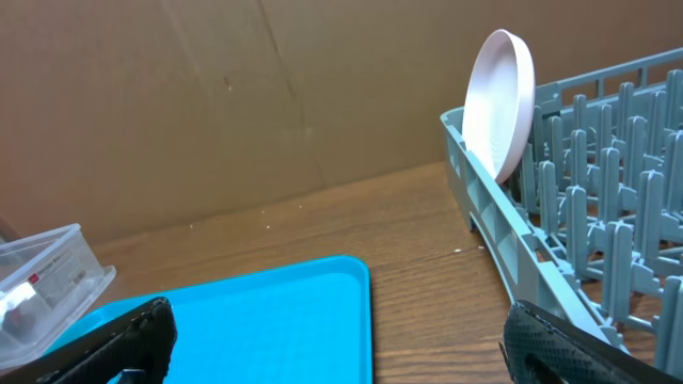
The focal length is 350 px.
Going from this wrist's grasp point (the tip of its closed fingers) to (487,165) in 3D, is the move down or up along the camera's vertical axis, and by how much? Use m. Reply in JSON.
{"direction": "up", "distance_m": 0.065}

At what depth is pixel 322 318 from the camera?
1.171 feet

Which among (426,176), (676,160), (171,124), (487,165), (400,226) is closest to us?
(676,160)

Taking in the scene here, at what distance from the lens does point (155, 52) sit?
1.862 feet

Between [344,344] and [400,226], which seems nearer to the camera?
[344,344]

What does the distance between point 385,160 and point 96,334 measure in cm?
57.2

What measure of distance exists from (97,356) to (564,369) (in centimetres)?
9.4

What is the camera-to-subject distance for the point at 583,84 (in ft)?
1.55

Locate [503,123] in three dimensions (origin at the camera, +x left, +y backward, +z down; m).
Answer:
(-0.196, -0.411, -0.080)

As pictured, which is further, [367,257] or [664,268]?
[367,257]

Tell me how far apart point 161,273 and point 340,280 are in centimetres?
32.7

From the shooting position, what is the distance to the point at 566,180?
0.40 metres

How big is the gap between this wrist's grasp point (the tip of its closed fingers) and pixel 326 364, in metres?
0.24

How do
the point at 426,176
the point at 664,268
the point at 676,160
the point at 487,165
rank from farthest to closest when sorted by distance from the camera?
the point at 426,176 > the point at 487,165 > the point at 676,160 > the point at 664,268

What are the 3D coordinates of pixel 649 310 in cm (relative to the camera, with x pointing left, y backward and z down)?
(-23.2, -25.7, 9.0)

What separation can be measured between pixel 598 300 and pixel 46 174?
0.92 m

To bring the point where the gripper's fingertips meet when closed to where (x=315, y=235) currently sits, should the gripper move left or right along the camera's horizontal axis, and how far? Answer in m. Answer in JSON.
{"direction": "left", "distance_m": 0.034}

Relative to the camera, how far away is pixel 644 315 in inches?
10.08

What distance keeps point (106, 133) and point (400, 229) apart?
57.4cm

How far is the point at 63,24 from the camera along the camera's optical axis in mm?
559

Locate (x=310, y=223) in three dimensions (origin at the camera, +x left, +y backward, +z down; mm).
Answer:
(46, -556, 53)

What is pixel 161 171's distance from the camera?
67.3cm

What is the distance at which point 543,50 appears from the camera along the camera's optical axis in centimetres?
51.9

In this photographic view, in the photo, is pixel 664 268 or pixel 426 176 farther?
pixel 426 176

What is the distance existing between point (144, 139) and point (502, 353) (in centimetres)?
65.7

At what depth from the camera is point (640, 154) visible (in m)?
0.34

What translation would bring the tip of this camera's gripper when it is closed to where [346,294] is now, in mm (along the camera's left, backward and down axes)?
(-9, -283, 79)
